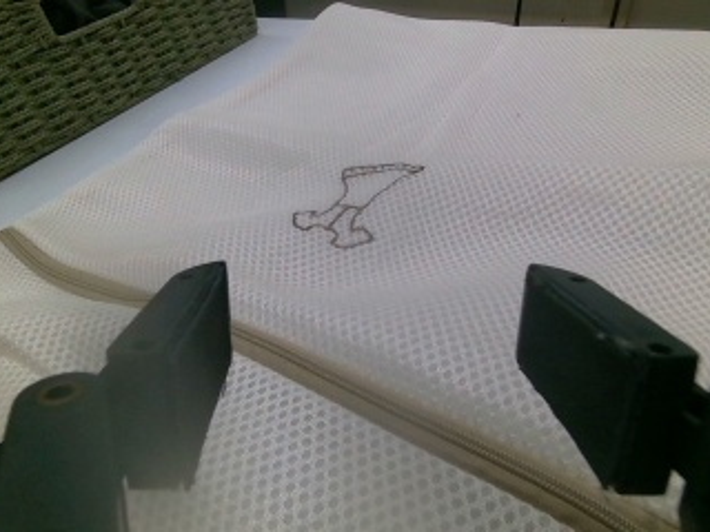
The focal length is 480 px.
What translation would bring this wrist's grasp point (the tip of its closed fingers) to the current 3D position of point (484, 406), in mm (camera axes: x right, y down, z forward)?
(38, 39, 44)

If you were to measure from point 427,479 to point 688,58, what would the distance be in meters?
0.337

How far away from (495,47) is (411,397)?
30.7cm

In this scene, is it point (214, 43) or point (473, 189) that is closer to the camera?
point (473, 189)

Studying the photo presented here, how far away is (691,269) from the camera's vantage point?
0.200 m

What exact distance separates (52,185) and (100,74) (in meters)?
0.122

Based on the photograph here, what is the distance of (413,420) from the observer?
0.159m

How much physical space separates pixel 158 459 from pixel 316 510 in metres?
0.088

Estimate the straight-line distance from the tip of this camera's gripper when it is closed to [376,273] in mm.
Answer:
100

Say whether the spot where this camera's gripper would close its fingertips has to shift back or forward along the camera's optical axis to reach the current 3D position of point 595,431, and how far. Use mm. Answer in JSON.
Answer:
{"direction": "back", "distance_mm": 34}

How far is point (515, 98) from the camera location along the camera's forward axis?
31.5 cm

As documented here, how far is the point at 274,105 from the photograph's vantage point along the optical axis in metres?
0.364

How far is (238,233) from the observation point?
24.4 centimetres

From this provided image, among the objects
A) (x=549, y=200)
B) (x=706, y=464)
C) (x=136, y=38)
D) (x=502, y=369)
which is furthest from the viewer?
(x=136, y=38)

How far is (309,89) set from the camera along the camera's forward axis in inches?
14.85

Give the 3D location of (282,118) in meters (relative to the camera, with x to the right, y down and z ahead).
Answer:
(-0.052, -0.107, 0.346)

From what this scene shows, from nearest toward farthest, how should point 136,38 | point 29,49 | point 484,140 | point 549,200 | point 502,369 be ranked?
point 502,369, point 549,200, point 484,140, point 29,49, point 136,38

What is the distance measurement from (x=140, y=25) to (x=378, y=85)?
225 millimetres

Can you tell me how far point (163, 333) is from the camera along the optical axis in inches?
2.76

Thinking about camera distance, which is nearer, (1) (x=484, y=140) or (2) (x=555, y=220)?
(2) (x=555, y=220)

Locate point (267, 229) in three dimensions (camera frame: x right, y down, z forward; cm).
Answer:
(-4.5, -1.9, 24.6)

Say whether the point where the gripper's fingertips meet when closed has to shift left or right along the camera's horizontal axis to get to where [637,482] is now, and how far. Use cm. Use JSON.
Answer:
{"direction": "right", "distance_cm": 3.9}

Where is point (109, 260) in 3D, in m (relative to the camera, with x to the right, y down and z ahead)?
(-0.129, -0.003, 0.247)

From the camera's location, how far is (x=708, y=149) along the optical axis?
0.840 ft

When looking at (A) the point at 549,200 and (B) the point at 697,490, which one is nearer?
(B) the point at 697,490

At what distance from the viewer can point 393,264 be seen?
21.6 cm

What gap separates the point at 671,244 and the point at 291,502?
0.607 ft
